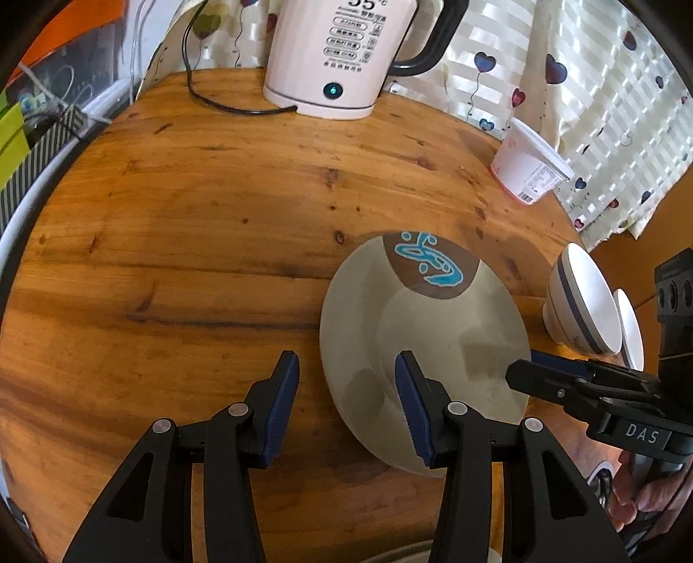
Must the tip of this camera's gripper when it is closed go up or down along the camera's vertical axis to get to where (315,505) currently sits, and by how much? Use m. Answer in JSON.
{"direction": "down", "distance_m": 0.071}

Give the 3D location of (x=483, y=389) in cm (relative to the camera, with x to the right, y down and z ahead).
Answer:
(8.7, 6.3, 14.3)

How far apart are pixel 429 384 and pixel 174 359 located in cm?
11.9

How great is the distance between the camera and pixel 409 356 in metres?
0.11

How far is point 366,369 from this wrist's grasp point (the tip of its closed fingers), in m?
0.01

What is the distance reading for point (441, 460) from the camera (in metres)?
0.06

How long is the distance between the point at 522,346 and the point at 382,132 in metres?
0.26

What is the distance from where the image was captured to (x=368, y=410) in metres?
0.11

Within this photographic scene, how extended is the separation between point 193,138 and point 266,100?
11.3cm

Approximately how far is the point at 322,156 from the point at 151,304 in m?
0.18

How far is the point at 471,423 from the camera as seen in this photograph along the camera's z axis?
68mm

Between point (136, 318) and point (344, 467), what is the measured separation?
0.443 feet

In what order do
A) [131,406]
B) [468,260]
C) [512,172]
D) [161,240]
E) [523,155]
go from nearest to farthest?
[131,406] < [161,240] < [468,260] < [523,155] < [512,172]

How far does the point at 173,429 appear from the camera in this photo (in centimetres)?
6.2

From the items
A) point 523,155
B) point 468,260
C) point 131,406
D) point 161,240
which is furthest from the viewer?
point 523,155

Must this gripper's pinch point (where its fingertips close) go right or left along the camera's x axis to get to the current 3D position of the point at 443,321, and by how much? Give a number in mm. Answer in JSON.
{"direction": "right", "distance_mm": 62}

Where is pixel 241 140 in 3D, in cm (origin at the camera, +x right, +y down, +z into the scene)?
(-9.1, -13.3, 19.7)

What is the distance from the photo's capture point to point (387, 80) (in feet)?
1.12

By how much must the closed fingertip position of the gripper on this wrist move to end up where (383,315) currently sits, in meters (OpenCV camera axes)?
(0.022, -0.020, 0.017)

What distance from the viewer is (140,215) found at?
0.452 ft

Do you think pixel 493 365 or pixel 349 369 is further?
pixel 493 365

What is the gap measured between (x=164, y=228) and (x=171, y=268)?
0.03m

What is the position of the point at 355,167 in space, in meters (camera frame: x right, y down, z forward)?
(0.009, -0.107, 0.216)

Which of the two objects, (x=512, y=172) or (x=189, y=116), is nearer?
(x=189, y=116)

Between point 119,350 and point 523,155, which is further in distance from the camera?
point 523,155

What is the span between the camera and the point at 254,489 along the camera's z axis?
9.4cm

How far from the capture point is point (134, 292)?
0.385 ft
